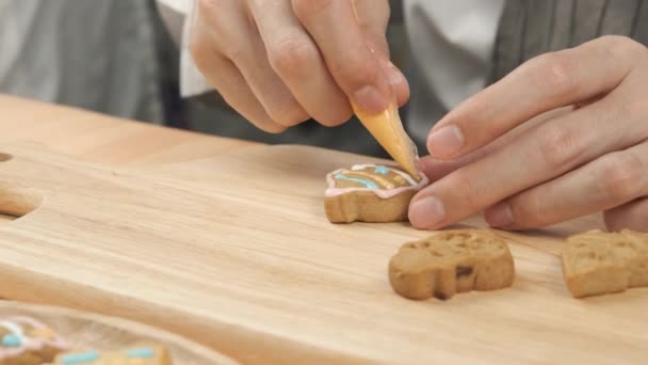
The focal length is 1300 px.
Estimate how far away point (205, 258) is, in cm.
52.7
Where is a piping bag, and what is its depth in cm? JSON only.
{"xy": [391, 137], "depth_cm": 58.3}
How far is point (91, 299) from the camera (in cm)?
50.2
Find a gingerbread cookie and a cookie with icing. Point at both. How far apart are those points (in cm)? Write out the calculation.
Gingerbread cookie: at (451, 265), depth: about 49.8 cm
Cookie with icing: at (370, 193), depth: about 56.7 cm
Difference across the image: about 3.9 cm
Depth difference = 56.7 - 49.8 = 6.9 cm
Straight-line distance = sqrt(difference across the image^2 + depth difference^2) = sqrt(3.9^2 + 6.9^2) = 7.9 cm
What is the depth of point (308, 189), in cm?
60.8
